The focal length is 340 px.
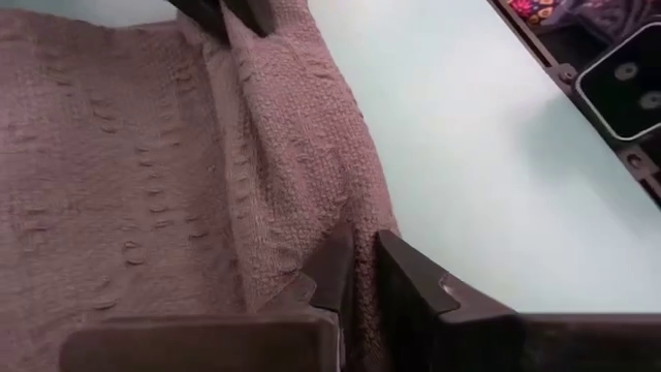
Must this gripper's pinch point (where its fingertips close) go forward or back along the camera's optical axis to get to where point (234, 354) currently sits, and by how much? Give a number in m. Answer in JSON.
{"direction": "back", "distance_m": 0.073}

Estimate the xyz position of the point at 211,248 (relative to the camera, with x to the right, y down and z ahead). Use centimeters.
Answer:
(-4.6, 2.3, 12.6)

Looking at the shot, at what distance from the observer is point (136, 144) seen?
140 millimetres

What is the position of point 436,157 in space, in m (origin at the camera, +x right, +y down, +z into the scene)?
(0.040, -0.012, 0.130)

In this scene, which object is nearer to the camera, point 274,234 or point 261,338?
point 261,338

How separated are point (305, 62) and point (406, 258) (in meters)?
0.09

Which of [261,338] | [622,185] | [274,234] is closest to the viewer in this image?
[261,338]

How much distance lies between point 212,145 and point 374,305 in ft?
0.30

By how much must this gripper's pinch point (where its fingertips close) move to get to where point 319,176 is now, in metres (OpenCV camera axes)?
(-0.015, -0.023, 0.002)

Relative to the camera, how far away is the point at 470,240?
12.1cm

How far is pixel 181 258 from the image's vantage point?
12.4 cm

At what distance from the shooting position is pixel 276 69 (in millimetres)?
126

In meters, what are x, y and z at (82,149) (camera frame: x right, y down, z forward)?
(-0.100, -0.016, 0.132)

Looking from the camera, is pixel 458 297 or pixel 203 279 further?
pixel 203 279

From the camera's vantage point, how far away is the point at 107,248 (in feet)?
0.40

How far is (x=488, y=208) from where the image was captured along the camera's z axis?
127 mm

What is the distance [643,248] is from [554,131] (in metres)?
0.06

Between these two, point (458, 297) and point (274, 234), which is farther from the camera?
point (274, 234)

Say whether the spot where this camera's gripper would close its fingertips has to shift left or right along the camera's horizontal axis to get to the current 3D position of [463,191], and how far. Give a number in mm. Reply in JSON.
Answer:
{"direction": "right", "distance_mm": 39}

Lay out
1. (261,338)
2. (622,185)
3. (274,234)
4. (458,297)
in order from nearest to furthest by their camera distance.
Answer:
(261,338) < (458,297) < (274,234) < (622,185)

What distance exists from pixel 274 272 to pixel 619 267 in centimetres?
13.5

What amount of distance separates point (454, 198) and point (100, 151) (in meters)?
0.14

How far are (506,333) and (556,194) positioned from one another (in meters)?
0.12

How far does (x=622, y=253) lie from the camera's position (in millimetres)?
134

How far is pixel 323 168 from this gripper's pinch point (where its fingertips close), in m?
0.03

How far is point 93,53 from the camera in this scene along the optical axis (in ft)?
0.48

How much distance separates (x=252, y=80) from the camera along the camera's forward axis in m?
0.12
